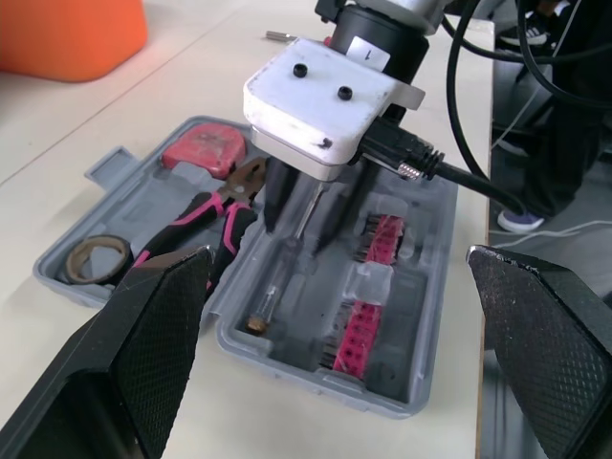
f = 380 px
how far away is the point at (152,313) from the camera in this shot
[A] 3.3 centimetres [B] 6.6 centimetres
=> B
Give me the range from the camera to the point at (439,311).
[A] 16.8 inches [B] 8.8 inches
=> B
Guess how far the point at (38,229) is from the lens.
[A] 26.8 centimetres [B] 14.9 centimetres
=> A
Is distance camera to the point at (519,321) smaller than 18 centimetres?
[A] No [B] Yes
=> B
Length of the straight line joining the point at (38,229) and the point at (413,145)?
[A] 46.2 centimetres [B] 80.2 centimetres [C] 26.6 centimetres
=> C
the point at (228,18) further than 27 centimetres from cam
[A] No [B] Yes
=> B
